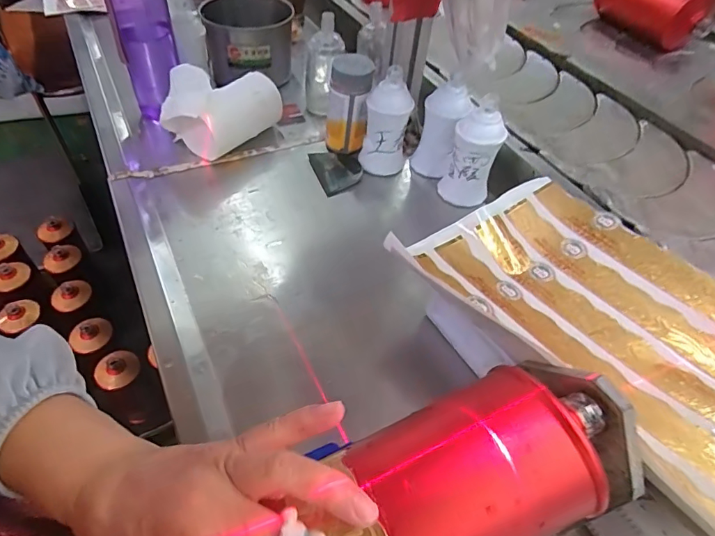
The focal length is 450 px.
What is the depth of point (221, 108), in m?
0.557
